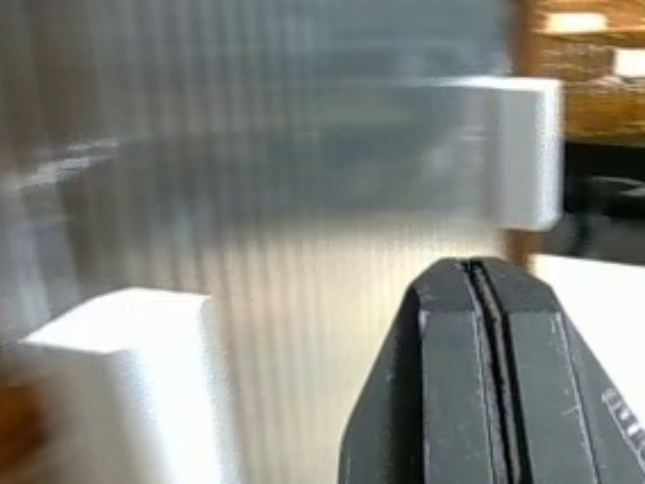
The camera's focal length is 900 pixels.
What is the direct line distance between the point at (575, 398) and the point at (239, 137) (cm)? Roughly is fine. About 12 cm.
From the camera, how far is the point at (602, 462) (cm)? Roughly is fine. About 7 cm.
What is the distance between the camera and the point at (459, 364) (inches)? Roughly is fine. About 3 in.
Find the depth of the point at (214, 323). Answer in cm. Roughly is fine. About 18 cm.
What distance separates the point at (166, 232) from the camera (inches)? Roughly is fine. About 6 in.
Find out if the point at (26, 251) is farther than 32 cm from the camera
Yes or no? No.
